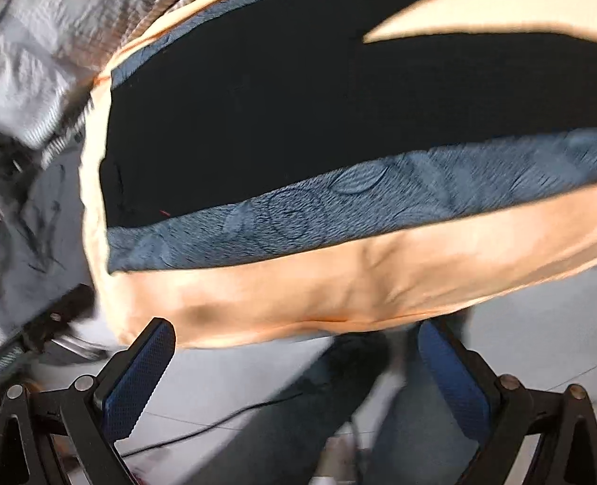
Input: The spot at x=186, y=250 vs the spot at x=462, y=176: how much deeper into the scene is the first?
Output: ~3.9 in
Input: Depth-wise, which is further back, the spot at x=246, y=57 or the pants at x=349, y=115?
Output: the spot at x=246, y=57
Input: Tell me whether the spot at x=187, y=97 is closer to the camera than the spot at x=341, y=81.
Output: no
Input: The spot at x=509, y=95 is how far from the camera?
Output: ~6.9 in
Input: Can you tell how far the spot at x=359, y=106 is from the camera?
Output: ~8.9 in
Input: Estimate the real-world distance between the spot at x=462, y=176 and the pants at x=349, y=115.
Output: ~4.2 in
Input: how far is the spot at x=186, y=250 from the spot at x=359, y=106 in real life
Output: ~8.9 in
